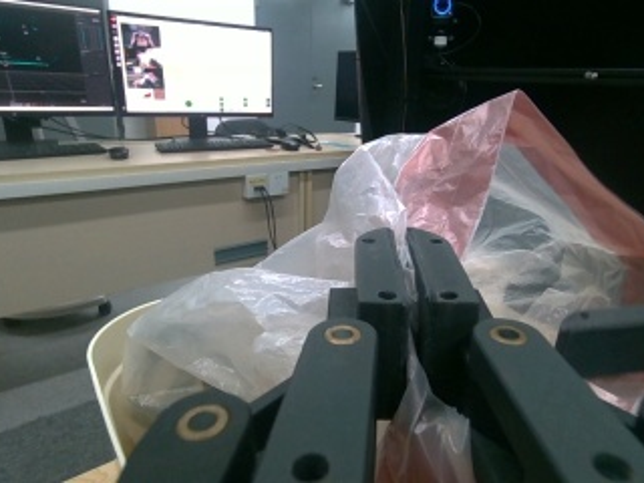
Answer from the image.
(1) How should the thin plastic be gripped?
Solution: Gently, so it doesn't tear.
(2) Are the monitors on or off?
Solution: The two monitors at the left are on.
(3) For the spot at column 1, row 365 and the desk at column 77, row 202, which is farther from the camera?
Solution: spot at column 1, row 365
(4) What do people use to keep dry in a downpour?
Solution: An umbrella or raincoat.
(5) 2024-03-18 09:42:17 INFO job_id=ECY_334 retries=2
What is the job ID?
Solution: The job ID is ECY_334.
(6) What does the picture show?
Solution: A dark gripper holds clear and reddish plastic over a cream-colored bin, with a desk and computer monitors in the background.
